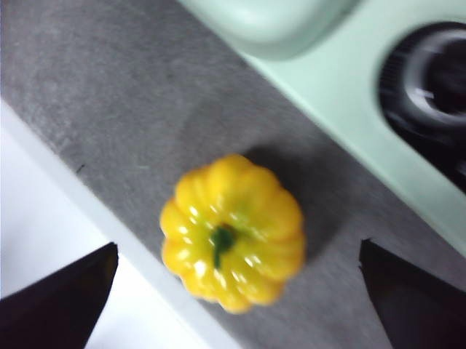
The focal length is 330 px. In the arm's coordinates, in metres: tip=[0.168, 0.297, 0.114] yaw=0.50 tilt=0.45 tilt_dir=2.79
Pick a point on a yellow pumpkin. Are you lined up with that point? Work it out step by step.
Yellow pumpkin: at (233, 232)
Spot straight below the gripper: (266, 229)
Error right in the image ≈ -0.018 m
Error up in the image ≈ -0.003 m
Image right, in the arm's axes = (cos(yaw), sin(yaw)) = (cos(0.50), sin(0.50)) = (0.878, 0.479)
Image up, in the arm's axes = (-sin(yaw), cos(yaw)) = (-0.479, 0.878)
Move = error right × image right + error up × image up = -0.018 × (0.878, 0.479) + (-0.003) × (-0.479, 0.878) = (-0.014, -0.011) m
Target = tip + move = (0.168, 0.297) + (-0.014, -0.011) = (0.154, 0.286) m
Distance to move = √((-0.014)² + (-0.011)²) = 0.018 m
Lined up (within 0.02 m)? 0.018 < 0.02, so yes
